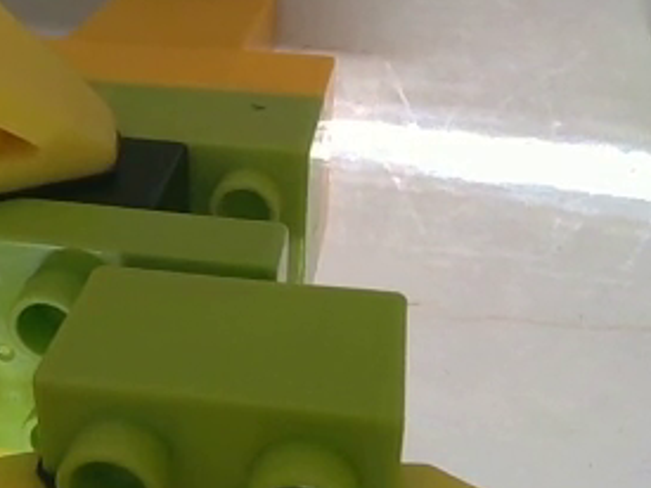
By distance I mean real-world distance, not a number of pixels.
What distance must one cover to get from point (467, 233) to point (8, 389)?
4.89 inches

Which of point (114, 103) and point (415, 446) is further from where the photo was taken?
point (415, 446)

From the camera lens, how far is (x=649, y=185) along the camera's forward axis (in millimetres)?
198

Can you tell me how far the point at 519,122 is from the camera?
0.638 ft

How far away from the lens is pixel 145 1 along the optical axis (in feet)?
0.585

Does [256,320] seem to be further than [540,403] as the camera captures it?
No

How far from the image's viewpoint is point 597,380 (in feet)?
0.735

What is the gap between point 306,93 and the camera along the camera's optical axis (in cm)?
14.2

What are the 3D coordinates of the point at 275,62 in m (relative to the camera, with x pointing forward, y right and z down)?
(0.153, -0.008, -0.030)

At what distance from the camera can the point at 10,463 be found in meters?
0.088

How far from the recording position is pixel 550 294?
0.214 metres

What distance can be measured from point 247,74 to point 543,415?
4.93 inches

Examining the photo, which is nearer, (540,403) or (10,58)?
(10,58)

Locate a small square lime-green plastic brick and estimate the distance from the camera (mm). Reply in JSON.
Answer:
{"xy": [226, 396], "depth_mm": 78}

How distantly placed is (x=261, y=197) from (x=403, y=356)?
0.143 ft

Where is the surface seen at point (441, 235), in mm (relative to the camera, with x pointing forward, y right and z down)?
(211, 25, -2)

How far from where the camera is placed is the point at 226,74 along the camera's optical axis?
5.77 inches
